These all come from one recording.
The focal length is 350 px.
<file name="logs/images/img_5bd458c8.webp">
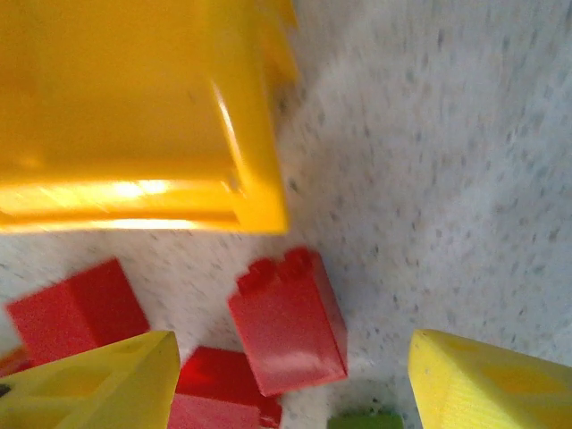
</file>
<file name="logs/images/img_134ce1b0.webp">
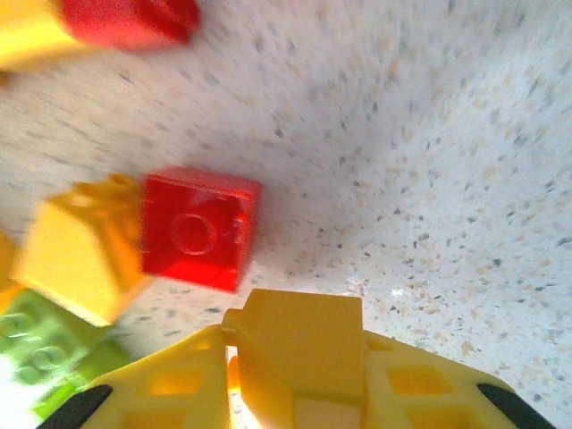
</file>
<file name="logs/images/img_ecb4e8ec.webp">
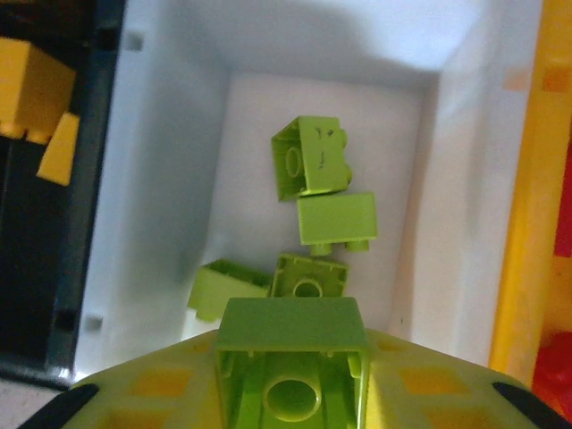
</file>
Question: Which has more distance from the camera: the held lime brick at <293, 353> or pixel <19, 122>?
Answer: That's pixel <19, 122>.

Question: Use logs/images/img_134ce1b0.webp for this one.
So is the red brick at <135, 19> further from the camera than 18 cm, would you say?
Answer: No

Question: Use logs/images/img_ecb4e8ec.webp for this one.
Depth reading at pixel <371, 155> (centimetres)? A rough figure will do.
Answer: It's roughly 17 cm from the lens.

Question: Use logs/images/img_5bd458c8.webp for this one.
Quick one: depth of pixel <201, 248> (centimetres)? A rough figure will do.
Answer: 15 cm or so.

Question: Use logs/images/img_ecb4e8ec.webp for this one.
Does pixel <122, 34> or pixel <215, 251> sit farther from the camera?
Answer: Pixel <215, 251>, by depth.

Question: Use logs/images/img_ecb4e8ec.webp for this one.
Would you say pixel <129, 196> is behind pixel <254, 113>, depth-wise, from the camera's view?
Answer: No

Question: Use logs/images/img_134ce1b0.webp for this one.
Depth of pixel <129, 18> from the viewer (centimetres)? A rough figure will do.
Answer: 8 cm from the camera.

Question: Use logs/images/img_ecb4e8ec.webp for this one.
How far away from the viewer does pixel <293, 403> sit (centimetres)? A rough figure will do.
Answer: Its depth is about 8 cm.

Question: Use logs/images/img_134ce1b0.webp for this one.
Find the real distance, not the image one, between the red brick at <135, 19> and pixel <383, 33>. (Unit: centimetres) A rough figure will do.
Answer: About 7 cm.

